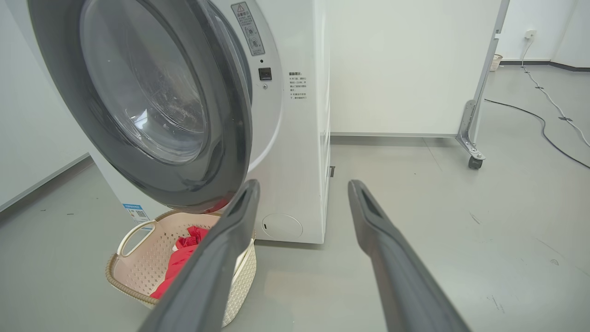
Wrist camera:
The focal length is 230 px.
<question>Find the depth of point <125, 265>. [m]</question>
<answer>0.467 m.</answer>
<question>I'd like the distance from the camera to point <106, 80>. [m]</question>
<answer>0.443 m.</answer>
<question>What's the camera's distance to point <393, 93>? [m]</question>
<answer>0.889 m.</answer>
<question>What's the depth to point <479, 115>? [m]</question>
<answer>0.878 m.</answer>
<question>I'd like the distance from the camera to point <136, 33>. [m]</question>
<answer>0.403 m.</answer>
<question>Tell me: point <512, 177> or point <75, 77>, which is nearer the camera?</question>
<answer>Point <75, 77>.</answer>
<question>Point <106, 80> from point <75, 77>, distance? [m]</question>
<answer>0.054 m.</answer>
